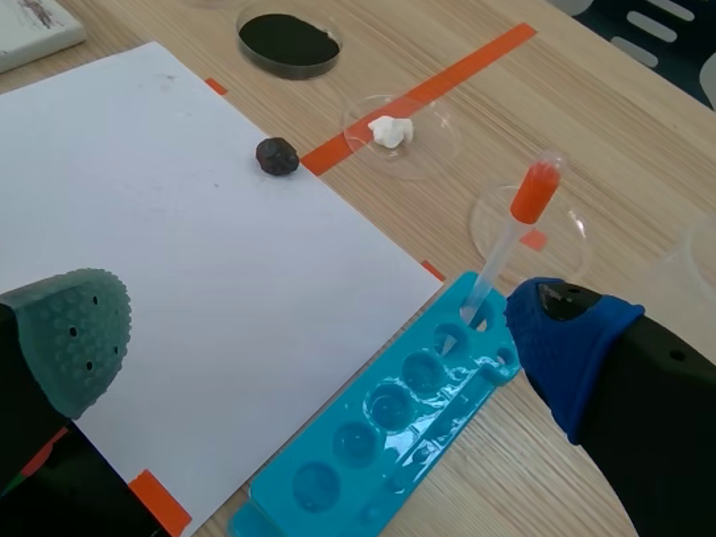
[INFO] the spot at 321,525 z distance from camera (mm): 194
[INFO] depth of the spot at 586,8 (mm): 1104
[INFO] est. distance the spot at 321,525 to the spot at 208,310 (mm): 148
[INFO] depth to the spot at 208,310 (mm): 300
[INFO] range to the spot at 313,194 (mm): 361
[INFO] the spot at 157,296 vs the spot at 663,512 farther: spot at 157,296
